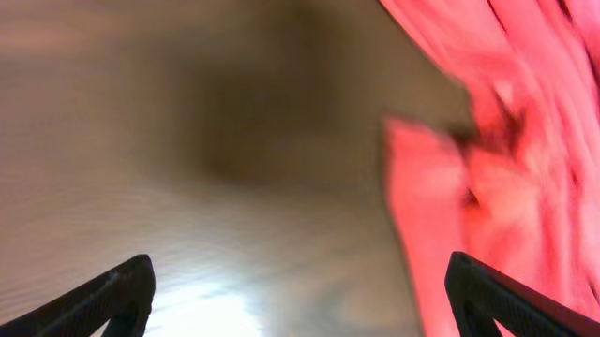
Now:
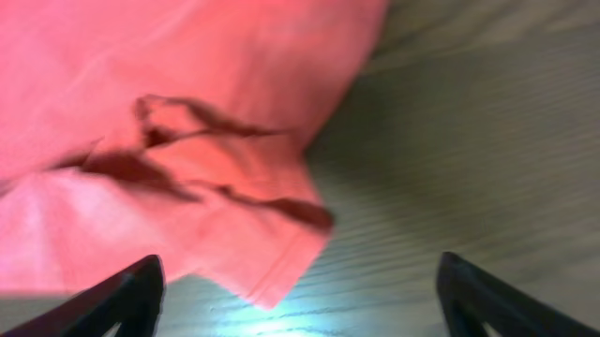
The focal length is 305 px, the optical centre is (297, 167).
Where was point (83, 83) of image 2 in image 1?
out of view
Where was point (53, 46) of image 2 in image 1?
out of view
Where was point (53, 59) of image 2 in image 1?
out of view
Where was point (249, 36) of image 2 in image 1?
out of view
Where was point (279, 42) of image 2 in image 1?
out of view
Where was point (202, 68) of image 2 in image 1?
out of view
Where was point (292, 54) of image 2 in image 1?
out of view
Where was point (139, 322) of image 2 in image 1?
on the gripper
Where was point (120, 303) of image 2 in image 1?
on the gripper
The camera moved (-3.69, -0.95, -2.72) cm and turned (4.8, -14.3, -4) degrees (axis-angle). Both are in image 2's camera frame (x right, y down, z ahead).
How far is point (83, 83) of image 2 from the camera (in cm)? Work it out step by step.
Same point in image 1: out of view, so can't triangulate
Estimated depth ~ 24.1 cm
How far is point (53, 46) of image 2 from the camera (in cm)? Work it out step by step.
Same point in image 1: out of view, so can't triangulate
Estimated depth ~ 24.7 cm
